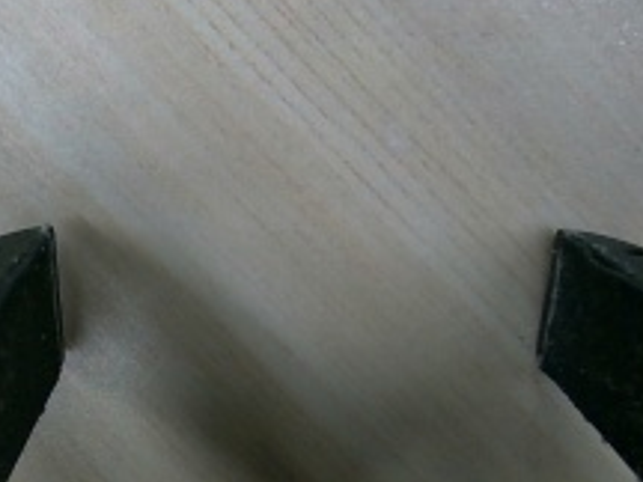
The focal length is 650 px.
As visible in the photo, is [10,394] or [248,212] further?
[248,212]

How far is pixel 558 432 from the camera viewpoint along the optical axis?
12.1 centimetres

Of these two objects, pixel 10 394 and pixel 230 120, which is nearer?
pixel 10 394

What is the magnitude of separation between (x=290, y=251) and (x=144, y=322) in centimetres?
2.8

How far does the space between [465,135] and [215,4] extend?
0.045 metres

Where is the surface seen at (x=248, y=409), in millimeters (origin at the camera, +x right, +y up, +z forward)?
(-13, -30, 115)

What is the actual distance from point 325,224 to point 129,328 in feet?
0.127

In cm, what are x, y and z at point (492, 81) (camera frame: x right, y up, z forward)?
(2.6, 2.5, 10.5)

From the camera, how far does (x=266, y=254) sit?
109 millimetres

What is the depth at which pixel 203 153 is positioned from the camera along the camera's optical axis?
10.4cm

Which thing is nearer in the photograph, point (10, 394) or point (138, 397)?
point (10, 394)

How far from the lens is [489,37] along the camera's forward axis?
10.3 cm

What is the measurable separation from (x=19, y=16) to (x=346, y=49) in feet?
0.171

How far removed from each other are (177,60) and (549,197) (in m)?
0.064

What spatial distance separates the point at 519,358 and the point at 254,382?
0.151 ft

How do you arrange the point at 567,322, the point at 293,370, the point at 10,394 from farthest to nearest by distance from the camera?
the point at 293,370 → the point at 567,322 → the point at 10,394

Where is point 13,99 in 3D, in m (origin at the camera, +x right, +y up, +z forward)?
(-0.050, 0.023, 0.099)

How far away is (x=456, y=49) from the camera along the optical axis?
103 mm

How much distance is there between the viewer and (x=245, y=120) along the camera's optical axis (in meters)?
0.103

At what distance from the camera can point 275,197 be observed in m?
0.107

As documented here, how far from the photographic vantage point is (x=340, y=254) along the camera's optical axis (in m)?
0.110

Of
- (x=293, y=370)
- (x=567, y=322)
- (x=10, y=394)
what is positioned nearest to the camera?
(x=10, y=394)

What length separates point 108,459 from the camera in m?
0.116
